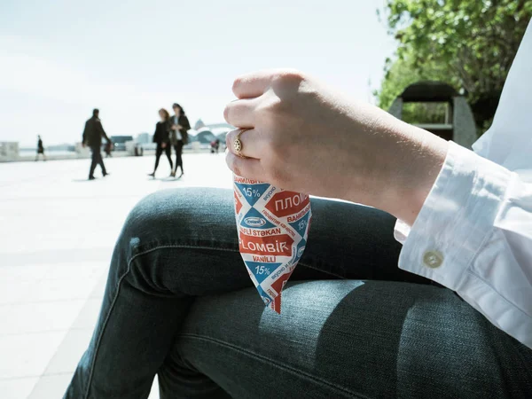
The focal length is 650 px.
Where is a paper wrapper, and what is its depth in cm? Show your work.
Pixel: (270, 234)
Endpoints: (265, 183), (277, 312)
Size in the image = √((277 − 265)² + (312 − 183)²) = 130 px
Actual size ≈ 10.5 cm
Depth = focal length × actual size / size in the image = 650 × 10.5 / 130 = 52.5 cm
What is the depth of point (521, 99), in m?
0.54
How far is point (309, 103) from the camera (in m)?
0.45
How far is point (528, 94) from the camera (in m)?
0.54
